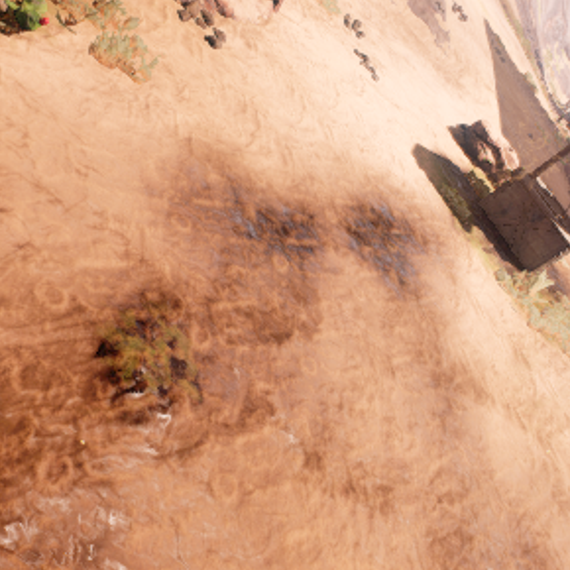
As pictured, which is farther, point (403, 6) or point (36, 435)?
point (403, 6)

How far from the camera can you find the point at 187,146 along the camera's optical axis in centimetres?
526

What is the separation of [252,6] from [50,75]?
449 cm

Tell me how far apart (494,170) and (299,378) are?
30.2 feet

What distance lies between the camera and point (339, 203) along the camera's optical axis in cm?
673

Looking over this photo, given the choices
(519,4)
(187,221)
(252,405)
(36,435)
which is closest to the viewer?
(36,435)

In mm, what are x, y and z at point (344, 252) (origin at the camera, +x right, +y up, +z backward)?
(579, 306, -6152)

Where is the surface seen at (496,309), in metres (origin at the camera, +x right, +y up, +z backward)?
(2.76, -0.34, -8.27)

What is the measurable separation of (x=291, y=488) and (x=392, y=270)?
132 inches

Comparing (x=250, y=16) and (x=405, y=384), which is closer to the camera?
(x=405, y=384)

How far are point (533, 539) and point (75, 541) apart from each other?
4.21 meters

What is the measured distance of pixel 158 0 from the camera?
257 inches

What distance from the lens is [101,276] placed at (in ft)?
12.2

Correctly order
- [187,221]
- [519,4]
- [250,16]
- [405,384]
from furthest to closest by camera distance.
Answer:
[519,4] → [250,16] → [405,384] → [187,221]

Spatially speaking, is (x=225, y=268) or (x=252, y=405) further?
(x=225, y=268)

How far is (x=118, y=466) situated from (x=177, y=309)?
121 cm

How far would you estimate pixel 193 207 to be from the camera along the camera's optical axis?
4.81 metres

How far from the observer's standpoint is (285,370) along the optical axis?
443 centimetres

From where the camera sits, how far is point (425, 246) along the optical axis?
7.81 metres

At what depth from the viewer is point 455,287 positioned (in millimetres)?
7668

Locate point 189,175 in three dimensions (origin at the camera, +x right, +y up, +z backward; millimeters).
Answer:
(-763, 859, -5028)

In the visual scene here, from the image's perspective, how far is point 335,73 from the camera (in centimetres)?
925

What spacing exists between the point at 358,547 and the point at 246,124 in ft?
13.4
